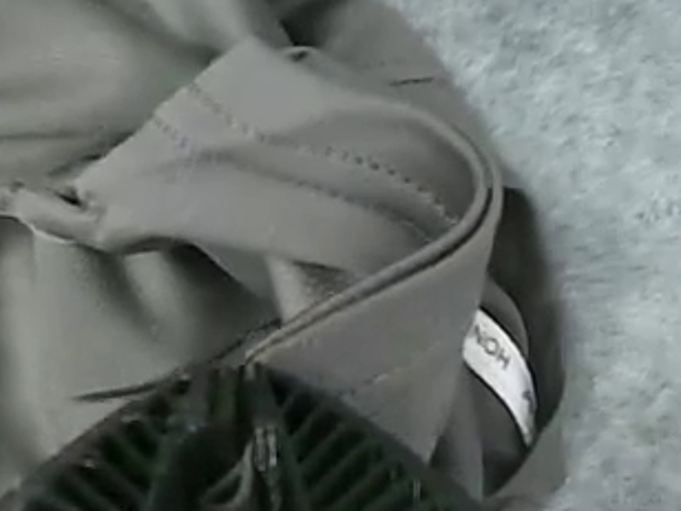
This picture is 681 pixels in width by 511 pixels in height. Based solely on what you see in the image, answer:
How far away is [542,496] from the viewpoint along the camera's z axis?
21.8cm

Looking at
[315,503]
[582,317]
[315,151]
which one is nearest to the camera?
[315,503]

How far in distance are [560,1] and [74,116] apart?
8.7cm

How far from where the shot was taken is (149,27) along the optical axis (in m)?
0.165

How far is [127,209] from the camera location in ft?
0.525

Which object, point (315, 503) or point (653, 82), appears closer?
point (315, 503)

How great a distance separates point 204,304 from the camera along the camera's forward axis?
0.170 metres

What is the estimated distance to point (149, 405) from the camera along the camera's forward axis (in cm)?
12.0

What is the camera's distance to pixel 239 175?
15.5cm

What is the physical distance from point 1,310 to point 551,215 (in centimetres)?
10.6

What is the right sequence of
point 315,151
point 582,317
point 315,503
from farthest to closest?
point 582,317
point 315,151
point 315,503

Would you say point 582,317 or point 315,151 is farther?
point 582,317

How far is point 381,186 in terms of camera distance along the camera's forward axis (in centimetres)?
15.2

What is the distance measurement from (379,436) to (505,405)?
3.25 inches

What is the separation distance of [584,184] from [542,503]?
0.238 feet

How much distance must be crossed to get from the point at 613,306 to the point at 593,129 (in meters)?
0.038

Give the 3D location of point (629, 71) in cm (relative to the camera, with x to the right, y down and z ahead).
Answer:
(5.2, -3.3, 18.2)

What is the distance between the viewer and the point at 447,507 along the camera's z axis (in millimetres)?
104

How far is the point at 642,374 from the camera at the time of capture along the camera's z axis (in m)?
0.209

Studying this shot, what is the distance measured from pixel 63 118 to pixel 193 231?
0.110 ft

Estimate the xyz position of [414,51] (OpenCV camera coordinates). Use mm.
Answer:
(13, -36, 179)

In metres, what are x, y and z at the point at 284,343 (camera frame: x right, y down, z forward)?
(-0.008, 0.012, 0.139)

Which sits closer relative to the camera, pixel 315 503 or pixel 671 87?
pixel 315 503
